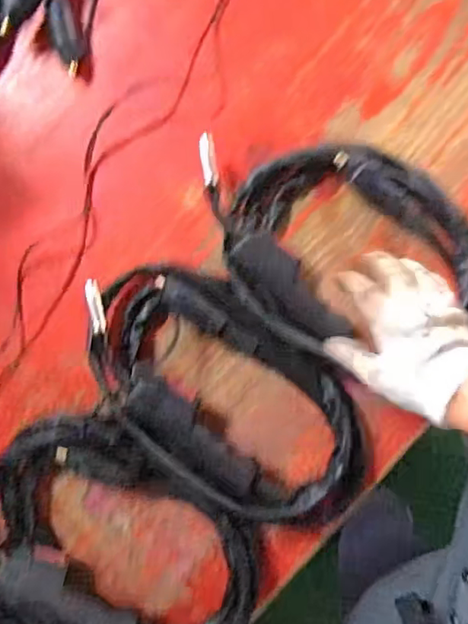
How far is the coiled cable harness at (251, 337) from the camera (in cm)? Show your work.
Edges: (85, 286), (356, 497)
Physical size ~ 36.8 cm
Size in pixels = sqrt((356 - 85)**2 + (497 - 286)**2) = 343 px
Focal length ~ 580 px
Depth = focal length * physical size / size in pixels = 580 * 36.8 / 343 = 62.2 cm
